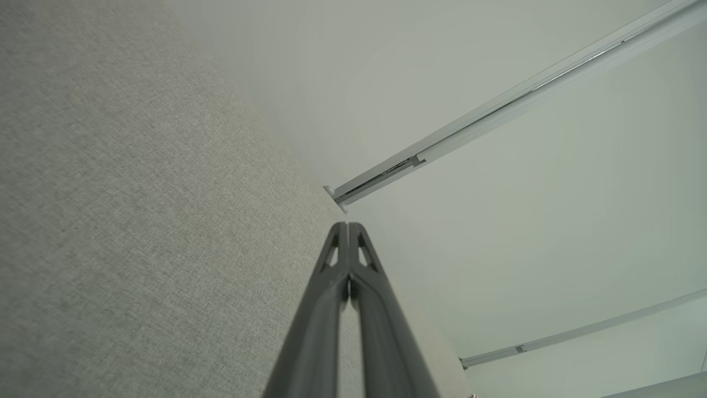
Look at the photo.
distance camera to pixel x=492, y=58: 59 cm
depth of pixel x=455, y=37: 57 cm
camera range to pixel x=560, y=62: 58 cm
